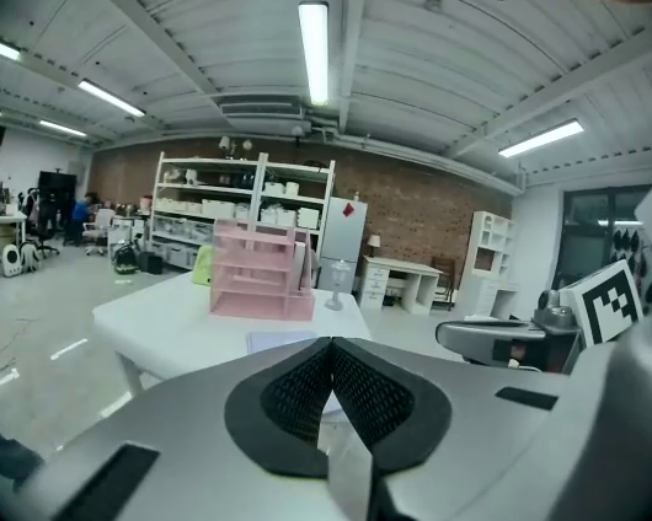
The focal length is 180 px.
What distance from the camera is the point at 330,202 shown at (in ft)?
7.951

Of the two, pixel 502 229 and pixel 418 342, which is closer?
pixel 418 342

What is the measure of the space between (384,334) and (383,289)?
75.3 cm

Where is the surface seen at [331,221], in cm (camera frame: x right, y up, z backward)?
(7.4, 52.4, -246.9)

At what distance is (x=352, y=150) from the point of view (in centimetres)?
283.4

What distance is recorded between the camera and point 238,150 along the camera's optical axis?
2860 millimetres

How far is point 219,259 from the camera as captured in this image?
49.1 cm

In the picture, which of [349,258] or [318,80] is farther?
[349,258]

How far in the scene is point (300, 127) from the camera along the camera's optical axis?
2329mm

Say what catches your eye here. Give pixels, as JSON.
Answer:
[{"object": "pink organizer", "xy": [257, 270]}]

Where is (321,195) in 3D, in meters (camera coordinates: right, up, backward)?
(-0.074, 1.072, -2.961)

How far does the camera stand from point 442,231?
9.823ft

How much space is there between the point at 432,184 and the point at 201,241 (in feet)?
13.038

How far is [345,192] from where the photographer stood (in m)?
2.964

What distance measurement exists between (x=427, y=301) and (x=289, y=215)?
249.5 cm

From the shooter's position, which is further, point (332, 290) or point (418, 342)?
point (332, 290)

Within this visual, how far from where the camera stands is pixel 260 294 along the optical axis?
54.4cm

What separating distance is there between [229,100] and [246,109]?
12.73 inches
